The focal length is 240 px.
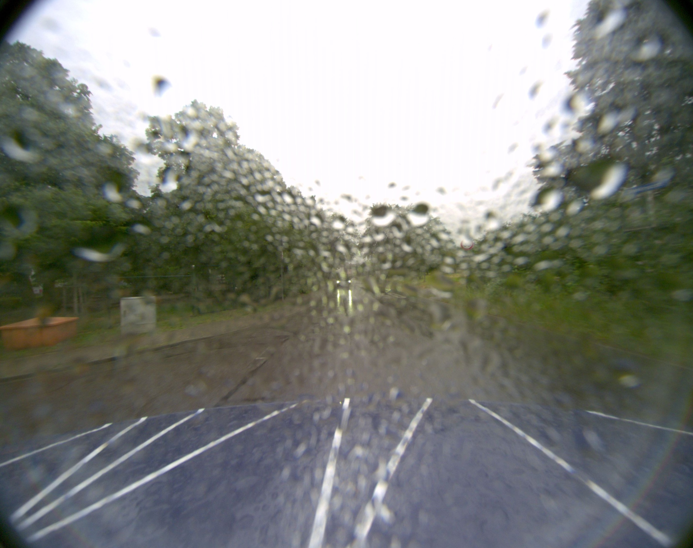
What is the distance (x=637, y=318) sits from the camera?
4.94 metres

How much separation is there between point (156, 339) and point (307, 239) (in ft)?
39.4

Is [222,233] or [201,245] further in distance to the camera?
[201,245]

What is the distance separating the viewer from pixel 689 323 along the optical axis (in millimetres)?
4174

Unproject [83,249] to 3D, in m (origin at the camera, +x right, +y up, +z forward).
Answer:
(-9.81, 1.01, 9.01)

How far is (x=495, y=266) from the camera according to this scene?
1030 centimetres

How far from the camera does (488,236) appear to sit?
13122mm

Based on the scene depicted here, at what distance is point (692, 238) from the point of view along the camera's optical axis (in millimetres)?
4505

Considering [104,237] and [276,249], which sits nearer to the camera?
[104,237]

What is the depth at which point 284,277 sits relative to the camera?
12492 millimetres

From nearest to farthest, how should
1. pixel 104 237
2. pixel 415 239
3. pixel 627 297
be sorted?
pixel 627 297 → pixel 104 237 → pixel 415 239

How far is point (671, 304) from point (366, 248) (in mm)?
37027

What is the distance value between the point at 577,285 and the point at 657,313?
1.63 m

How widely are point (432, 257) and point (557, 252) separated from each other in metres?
46.8

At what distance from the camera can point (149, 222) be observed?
1578cm

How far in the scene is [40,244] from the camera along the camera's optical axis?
8.27 meters

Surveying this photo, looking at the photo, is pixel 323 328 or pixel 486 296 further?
pixel 486 296

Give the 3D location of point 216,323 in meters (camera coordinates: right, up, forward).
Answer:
(-4.76, -1.70, 8.85)

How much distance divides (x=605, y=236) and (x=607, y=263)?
4.27 ft

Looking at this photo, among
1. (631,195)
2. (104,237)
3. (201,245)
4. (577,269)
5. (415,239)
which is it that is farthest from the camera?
(415,239)

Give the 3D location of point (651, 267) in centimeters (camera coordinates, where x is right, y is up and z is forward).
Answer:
(593, 17, 475)

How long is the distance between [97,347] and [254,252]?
626 cm

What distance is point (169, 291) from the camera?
83.8 ft
